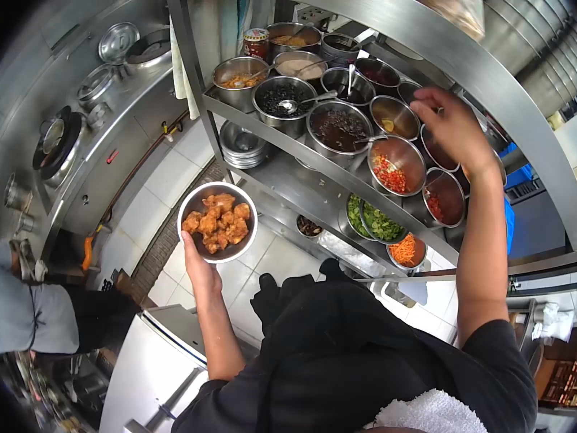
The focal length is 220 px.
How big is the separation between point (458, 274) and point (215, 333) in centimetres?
46.6

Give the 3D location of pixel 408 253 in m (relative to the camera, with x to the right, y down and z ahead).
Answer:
(0.415, 0.129, 0.685)

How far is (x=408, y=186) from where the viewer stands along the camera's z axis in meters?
0.41

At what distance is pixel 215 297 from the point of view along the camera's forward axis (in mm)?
409

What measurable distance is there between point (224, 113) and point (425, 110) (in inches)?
15.37

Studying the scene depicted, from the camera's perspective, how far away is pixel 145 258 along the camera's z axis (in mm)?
1439

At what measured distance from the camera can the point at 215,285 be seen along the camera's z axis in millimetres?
423

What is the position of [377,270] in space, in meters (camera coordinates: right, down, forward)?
(0.410, 0.248, 0.948)

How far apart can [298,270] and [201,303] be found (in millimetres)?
1051

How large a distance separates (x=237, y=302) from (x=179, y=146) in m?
1.32

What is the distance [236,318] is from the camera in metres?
1.36

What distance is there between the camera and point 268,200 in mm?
1114

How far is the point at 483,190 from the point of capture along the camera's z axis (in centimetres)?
19.6

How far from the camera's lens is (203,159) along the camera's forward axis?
1.65 meters

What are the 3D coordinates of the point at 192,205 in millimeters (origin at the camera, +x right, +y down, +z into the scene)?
(-215, -24, 464)

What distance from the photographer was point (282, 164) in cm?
77.4
